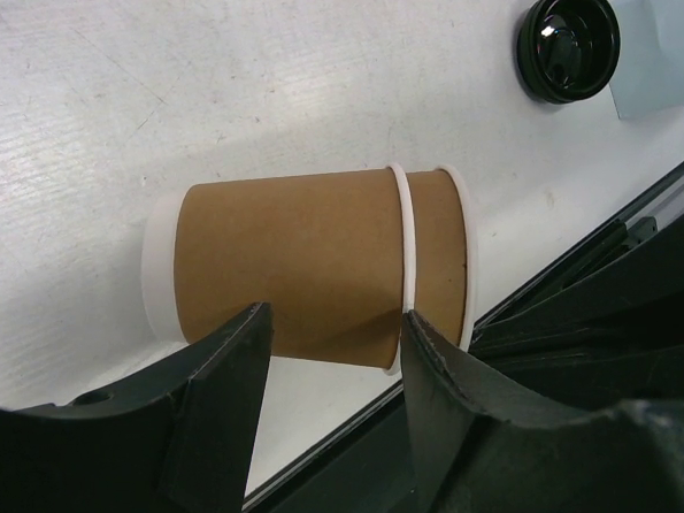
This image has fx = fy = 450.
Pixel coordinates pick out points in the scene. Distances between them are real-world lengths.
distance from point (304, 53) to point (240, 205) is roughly fifteen centimetres
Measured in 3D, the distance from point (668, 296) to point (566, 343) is three centimetres.
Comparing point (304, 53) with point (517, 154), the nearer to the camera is point (304, 53).
